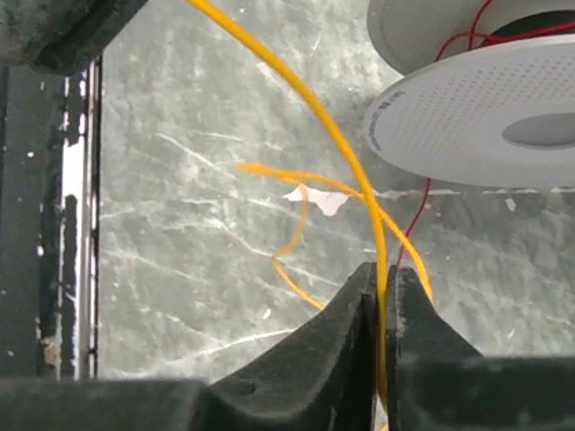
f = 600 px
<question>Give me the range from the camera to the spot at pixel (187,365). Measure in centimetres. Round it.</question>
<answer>Around 35cm.</answer>
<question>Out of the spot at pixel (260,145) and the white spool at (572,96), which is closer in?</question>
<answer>It looks like the white spool at (572,96) is nearer.</answer>
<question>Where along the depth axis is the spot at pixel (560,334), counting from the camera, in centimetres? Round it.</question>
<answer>Its depth is about 37cm.</answer>
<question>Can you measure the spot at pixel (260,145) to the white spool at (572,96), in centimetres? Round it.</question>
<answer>They're about 19cm apart.</answer>
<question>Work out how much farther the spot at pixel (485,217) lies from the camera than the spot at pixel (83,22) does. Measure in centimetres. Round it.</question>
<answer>Looks like 28cm.</answer>
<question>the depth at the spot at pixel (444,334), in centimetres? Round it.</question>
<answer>10cm, roughly.</answer>
